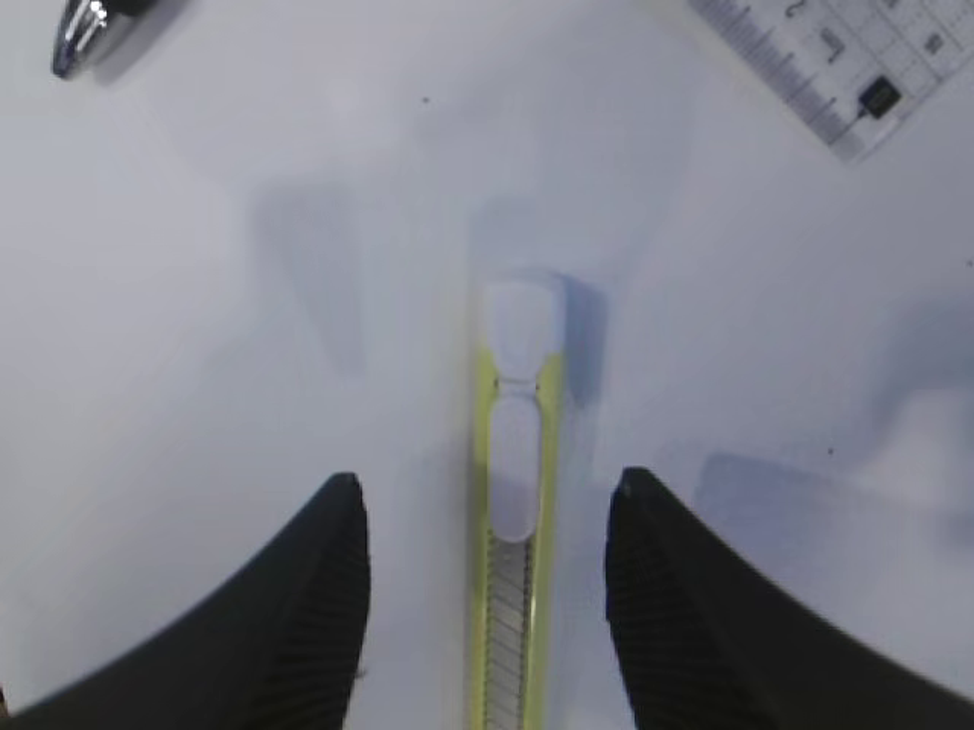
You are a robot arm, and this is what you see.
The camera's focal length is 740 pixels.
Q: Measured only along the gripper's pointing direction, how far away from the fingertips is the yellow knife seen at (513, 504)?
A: about 8 mm
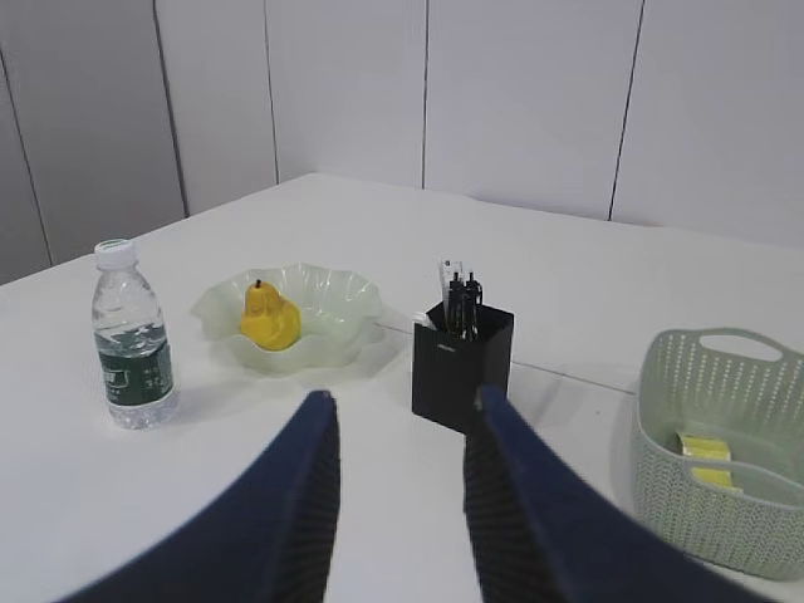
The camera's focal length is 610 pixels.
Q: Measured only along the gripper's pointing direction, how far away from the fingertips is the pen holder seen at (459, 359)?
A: about 377 mm
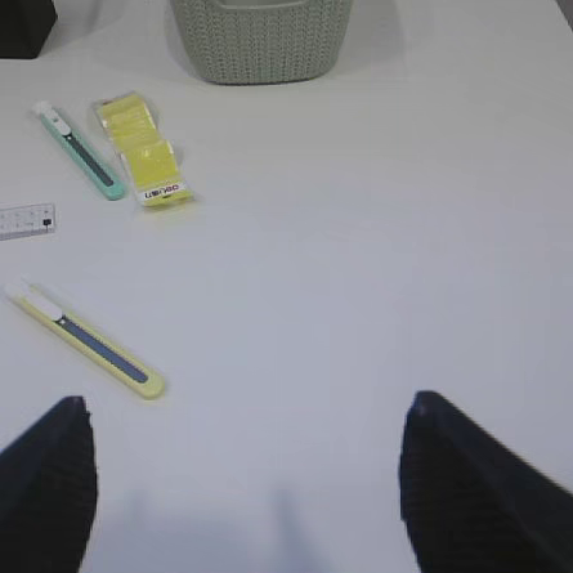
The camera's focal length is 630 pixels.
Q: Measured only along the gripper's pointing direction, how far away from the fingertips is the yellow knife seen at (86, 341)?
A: about 233 mm
